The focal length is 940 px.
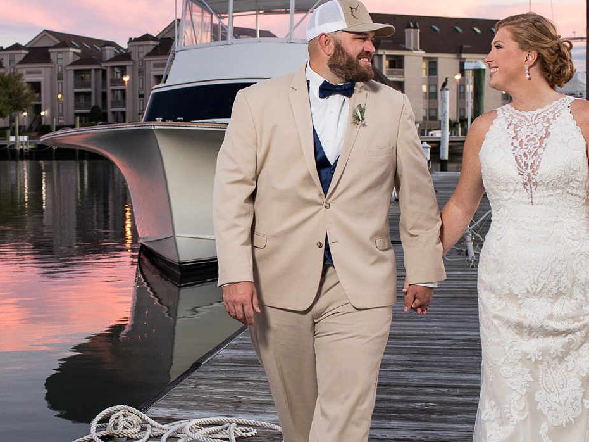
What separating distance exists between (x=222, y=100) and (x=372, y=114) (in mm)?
12051

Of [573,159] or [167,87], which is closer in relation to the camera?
[573,159]

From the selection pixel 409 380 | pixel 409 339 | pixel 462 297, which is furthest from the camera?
pixel 462 297

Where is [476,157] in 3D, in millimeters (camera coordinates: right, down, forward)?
(626, -219, 3350)

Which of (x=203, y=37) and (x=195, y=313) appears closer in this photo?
(x=195, y=313)

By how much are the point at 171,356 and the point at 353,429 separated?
7597 mm

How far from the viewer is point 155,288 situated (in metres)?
14.7

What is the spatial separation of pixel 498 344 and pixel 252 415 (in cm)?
236

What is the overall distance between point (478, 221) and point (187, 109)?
6.05 meters

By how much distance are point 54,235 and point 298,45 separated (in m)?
8.81

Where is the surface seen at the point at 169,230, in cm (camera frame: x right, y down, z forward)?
(-200, 16, 1503)

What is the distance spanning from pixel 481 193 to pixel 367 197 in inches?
15.8

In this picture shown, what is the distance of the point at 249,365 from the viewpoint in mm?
6643

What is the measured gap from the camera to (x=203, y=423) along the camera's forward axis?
500 centimetres

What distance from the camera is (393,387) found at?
5.93 meters

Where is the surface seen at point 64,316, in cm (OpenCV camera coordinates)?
(-304, 126, 1231)

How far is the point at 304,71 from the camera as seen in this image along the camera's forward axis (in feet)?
11.2

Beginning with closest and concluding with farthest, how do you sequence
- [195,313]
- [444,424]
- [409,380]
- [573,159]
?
[573,159], [444,424], [409,380], [195,313]

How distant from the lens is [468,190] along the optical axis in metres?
3.42

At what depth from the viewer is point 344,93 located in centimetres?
335

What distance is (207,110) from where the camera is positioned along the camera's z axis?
600 inches

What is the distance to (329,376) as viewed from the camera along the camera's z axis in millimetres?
3267
